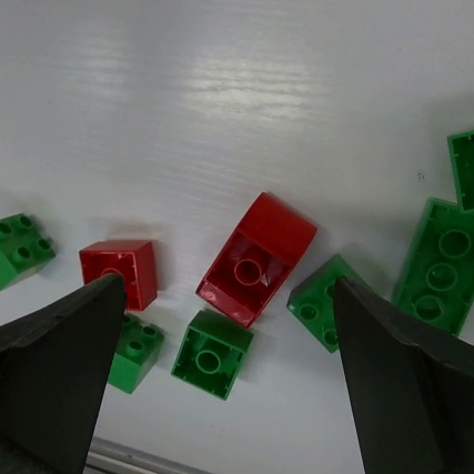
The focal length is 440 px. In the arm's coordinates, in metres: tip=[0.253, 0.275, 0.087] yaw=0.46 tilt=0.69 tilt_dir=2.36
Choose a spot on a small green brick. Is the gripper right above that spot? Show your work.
Small green brick: at (141, 341)
Spot straight below the gripper: (260, 249)
Offset right in the image ≈ -0.068 m
Offset up in the image ≈ -0.058 m
Image right, in the arm's axes = (cos(yaw), sin(yaw)) = (cos(0.46), sin(0.46)) = (0.896, 0.444)
Image up, in the arm's axes = (-sin(yaw), cos(yaw)) = (-0.444, 0.896)
Move = offset right × image right + offset up × image up = -0.068 × (0.896, 0.444) + (-0.058) × (-0.444, 0.896) = (-0.035, -0.082) m
New position = tip + move = (0.253, 0.275) + (-0.035, -0.082) = (0.218, 0.193) m
Distance to move = √((-0.035)² + (-0.082)²) = 0.089 m
Lined up (within 0.02 m)? 0.089 ≥ 0.02, so no
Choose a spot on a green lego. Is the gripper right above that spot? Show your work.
Green lego: at (6, 249)
Spot straight below the gripper: (260, 249)
Offset right in the image ≈ -0.131 m
Offset up in the image ≈ -0.006 m
Image right, in the arm's axes = (cos(yaw), sin(yaw)) = (cos(0.46), sin(0.46)) = (0.896, 0.444)
Image up, in the arm's axes = (-sin(yaw), cos(yaw)) = (-0.444, 0.896)
Move = offset right × image right + offset up × image up = -0.131 × (0.896, 0.444) + (-0.006) × (-0.444, 0.896) = (-0.115, -0.064) m
New position = tip + move = (0.253, 0.275) + (-0.115, -0.064) = (0.138, 0.211) m
Distance to move = √((-0.115)² + (-0.064)²) = 0.132 m
Lined up (within 0.02 m)? 0.132 ≥ 0.02, so no
